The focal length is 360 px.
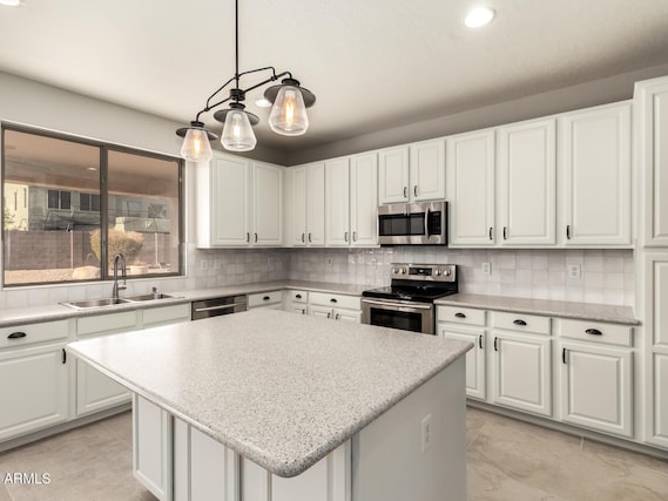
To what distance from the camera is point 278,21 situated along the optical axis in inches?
83.6

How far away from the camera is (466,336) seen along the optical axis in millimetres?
2934

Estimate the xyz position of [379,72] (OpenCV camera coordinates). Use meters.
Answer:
(0.35, -1.37, 2.75)

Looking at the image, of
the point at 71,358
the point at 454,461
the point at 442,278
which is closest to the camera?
the point at 454,461

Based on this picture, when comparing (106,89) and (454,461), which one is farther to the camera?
(106,89)

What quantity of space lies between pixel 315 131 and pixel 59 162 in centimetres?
249

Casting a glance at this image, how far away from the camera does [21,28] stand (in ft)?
7.28

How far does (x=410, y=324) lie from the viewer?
10.5 feet

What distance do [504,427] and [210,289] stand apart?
315 cm

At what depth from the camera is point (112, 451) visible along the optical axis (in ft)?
8.20

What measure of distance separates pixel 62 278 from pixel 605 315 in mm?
4274

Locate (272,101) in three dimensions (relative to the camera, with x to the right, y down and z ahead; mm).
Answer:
(-260, -639, 1551)

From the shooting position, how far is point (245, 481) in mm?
1316

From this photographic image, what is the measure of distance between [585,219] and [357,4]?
217 cm

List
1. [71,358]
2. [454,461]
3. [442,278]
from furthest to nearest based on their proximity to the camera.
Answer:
[442,278] → [71,358] → [454,461]

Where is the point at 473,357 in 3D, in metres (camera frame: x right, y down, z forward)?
(1.15, 0.88, 2.94)

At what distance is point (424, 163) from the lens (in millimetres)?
3461

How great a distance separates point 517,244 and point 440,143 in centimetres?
115

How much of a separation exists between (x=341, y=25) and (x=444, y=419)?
7.29 feet

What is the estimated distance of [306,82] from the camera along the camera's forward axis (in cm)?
294

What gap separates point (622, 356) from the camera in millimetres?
2304

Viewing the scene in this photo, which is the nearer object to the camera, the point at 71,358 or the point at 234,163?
the point at 71,358

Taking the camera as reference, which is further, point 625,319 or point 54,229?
point 54,229
